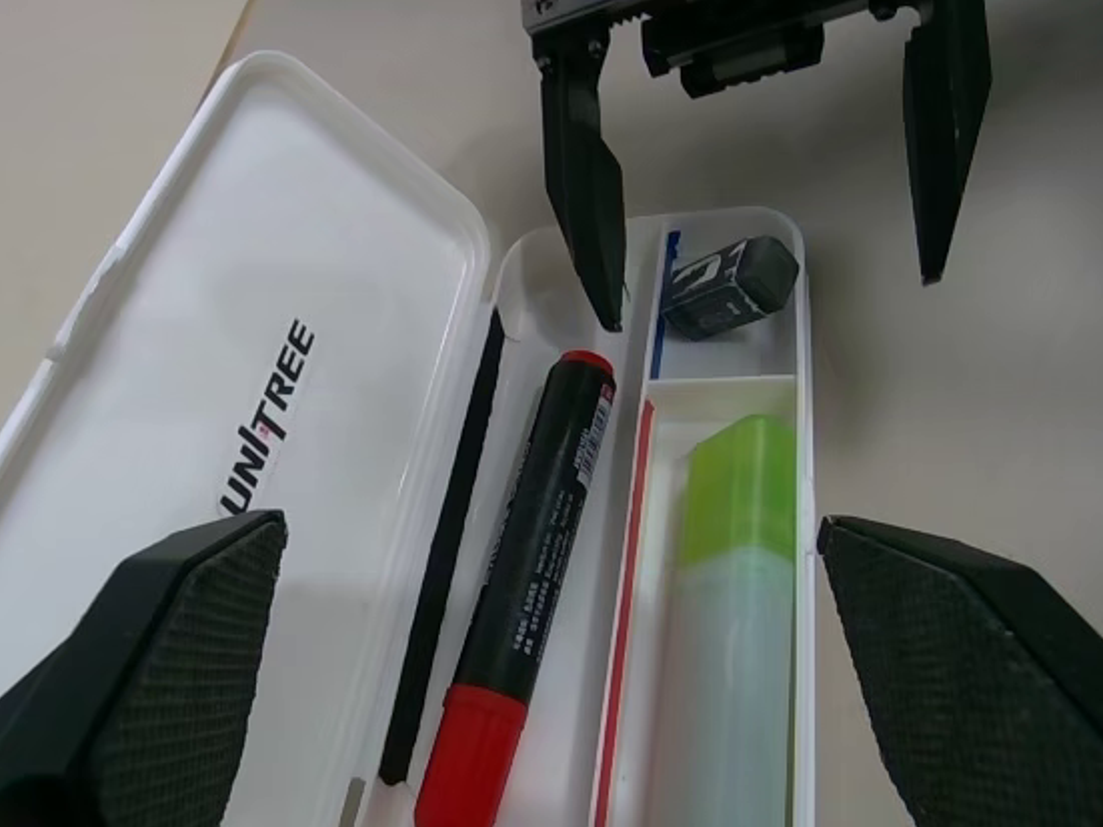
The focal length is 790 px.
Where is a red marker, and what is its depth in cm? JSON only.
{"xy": [485, 709], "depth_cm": 14.7}
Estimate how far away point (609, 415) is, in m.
0.188
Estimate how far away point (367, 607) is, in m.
0.162
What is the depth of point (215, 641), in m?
0.077
